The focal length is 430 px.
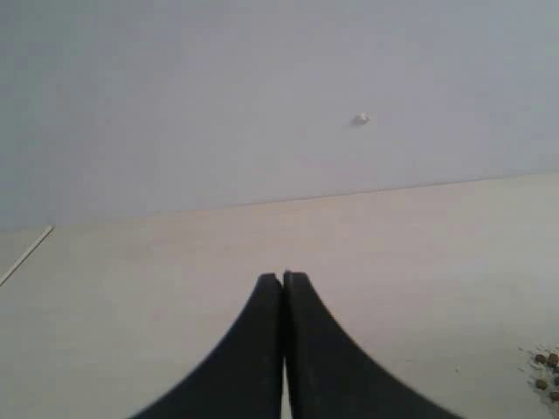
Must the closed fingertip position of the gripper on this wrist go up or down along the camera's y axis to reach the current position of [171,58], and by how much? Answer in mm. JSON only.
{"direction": "up", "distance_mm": 206}

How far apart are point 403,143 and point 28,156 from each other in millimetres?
554

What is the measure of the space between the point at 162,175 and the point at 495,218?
47.8cm

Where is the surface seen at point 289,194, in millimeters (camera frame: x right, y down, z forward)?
(19, 7, 683)

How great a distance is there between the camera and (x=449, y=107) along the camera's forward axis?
0.624 meters

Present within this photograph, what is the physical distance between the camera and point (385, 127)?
25.02 inches

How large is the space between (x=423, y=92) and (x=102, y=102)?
1.470 ft

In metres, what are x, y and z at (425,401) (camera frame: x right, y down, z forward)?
(0.021, 0.030, 0.062)

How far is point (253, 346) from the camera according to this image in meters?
0.080

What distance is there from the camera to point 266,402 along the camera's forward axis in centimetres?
6.2

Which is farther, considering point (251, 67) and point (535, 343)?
point (251, 67)

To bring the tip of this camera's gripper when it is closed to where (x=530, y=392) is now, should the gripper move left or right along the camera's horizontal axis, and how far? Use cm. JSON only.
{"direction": "right", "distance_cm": 19.2}

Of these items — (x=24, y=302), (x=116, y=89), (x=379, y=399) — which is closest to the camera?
(x=379, y=399)

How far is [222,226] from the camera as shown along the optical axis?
2.101 feet

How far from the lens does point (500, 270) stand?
475 millimetres

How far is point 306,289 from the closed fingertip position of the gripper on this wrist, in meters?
0.018

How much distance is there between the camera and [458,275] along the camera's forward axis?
0.475 meters

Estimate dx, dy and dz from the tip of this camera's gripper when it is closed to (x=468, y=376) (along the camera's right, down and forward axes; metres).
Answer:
(0.153, 0.120, 0.232)

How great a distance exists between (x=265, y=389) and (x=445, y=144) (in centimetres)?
64.8

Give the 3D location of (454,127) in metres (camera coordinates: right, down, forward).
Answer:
(0.261, -0.093, 0.639)

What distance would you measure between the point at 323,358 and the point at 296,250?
1.581ft

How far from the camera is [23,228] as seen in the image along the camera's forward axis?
0.694m

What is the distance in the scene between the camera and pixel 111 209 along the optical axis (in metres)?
0.684

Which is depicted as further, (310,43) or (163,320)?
(310,43)

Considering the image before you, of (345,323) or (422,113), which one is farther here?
(422,113)

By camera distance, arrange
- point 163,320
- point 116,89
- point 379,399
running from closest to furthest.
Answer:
1. point 379,399
2. point 163,320
3. point 116,89

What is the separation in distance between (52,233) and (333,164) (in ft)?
1.477
